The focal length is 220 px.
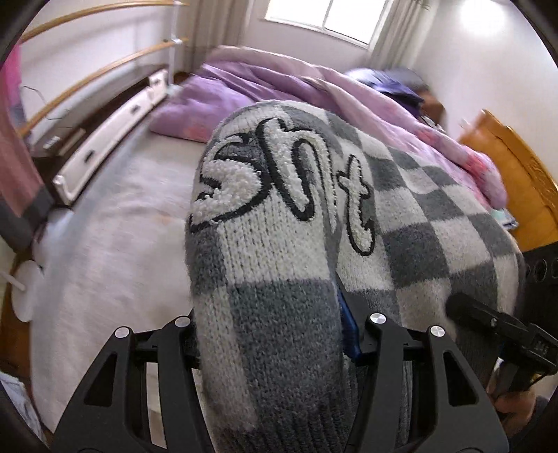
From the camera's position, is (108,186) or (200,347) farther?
(108,186)

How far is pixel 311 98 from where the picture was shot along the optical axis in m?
0.72

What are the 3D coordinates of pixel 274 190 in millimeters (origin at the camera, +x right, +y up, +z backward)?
(-2, 14, -88)

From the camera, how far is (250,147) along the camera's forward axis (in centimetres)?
9.8

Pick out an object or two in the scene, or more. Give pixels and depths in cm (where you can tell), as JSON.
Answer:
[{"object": "crumpled lilac duvet", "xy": [265, 84], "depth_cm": 75.1}, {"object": "grey-and-white checkered knit sweater", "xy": [401, 216]}, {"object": "pale bed sheet", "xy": [115, 223], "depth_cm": 35.1}]

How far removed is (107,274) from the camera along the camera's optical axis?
11.34 inches

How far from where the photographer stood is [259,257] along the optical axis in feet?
0.25

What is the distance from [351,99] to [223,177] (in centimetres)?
76.0

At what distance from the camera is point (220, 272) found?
7.5 centimetres

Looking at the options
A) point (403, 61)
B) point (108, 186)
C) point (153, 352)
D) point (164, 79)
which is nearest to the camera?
point (153, 352)

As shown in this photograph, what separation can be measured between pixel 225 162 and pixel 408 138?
0.84 m

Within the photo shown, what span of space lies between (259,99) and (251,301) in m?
0.74

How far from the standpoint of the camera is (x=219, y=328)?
0.07m

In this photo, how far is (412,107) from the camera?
1583mm

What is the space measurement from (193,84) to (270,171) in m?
0.76

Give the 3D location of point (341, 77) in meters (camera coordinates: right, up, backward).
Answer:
(0.341, 0.794, -0.924)

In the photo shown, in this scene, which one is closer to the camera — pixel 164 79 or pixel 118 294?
pixel 118 294

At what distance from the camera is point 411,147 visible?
2.112ft
